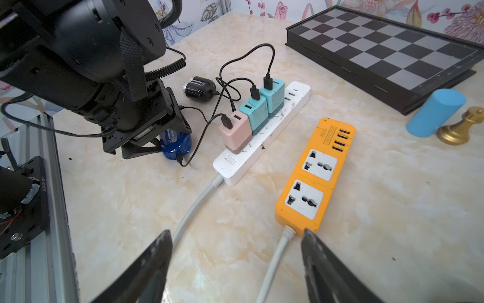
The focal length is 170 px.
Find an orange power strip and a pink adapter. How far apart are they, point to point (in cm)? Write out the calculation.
Orange power strip: pixel (317, 173), depth ≈ 21.3 cm
Pink adapter: pixel (234, 134), depth ≈ 22.8 cm
Difference across the image ≈ 11.4 cm
Depth difference = 22.8 − 21.3 = 1.5 cm
Distance = √(difference across the image² + depth difference²) = √(11.4² + 1.5²) = 11.5 cm
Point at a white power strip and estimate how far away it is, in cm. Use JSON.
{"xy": [264, 146], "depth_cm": 27.4}
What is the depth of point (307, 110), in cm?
31.8
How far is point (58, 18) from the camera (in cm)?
10.5
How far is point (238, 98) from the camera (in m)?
0.375
